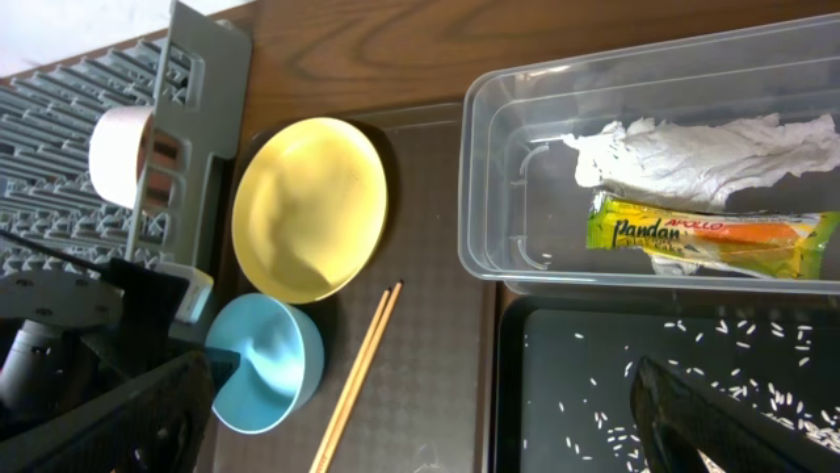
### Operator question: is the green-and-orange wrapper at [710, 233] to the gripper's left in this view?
no

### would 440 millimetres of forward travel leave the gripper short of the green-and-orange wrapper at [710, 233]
no

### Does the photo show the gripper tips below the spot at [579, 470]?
no

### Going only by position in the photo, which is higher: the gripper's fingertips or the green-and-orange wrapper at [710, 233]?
the green-and-orange wrapper at [710, 233]

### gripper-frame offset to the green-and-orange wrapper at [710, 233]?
right by 190 millimetres, down by 42 millimetres and forward by 179 millimetres

